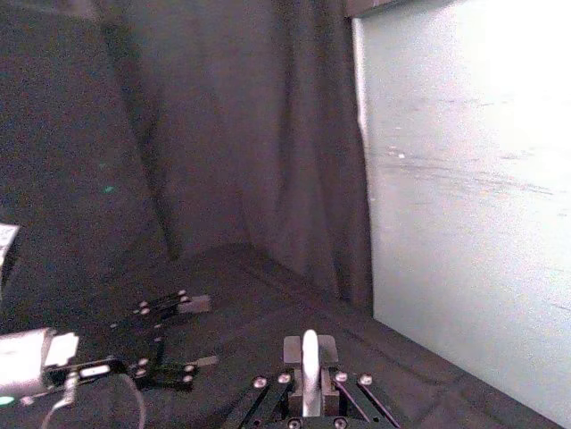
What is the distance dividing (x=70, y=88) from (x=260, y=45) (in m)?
0.39

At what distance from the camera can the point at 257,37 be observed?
0.75 meters

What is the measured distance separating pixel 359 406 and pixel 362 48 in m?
0.81

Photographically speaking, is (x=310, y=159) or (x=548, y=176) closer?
(x=548, y=176)

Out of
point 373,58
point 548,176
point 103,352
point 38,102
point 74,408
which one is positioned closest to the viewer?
point 103,352

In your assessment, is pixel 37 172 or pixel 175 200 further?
pixel 175 200

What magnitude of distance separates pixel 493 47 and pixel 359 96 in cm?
29.4

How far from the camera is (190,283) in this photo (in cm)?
69.9

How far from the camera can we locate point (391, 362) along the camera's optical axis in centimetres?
43.5

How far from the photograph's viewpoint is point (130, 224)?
0.76 metres

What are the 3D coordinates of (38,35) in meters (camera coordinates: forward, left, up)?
(0.605, 0.428, 0.312)

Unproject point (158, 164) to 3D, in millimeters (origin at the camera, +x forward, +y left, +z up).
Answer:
(759, 274, 110)

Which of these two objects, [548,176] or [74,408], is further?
[548,176]

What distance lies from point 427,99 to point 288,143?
0.31 meters

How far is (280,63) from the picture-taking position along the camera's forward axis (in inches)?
30.56

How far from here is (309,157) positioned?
2.780 feet

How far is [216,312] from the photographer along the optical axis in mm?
589

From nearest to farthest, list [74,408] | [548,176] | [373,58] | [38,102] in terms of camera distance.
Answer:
1. [74,408]
2. [548,176]
3. [38,102]
4. [373,58]

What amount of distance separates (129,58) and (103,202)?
0.29 m

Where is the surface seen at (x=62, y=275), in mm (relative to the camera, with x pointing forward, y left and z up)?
(716, 458, -125)

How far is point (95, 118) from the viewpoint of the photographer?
0.68 meters

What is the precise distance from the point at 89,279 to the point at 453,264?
0.77 m

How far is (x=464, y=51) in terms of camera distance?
0.61 metres
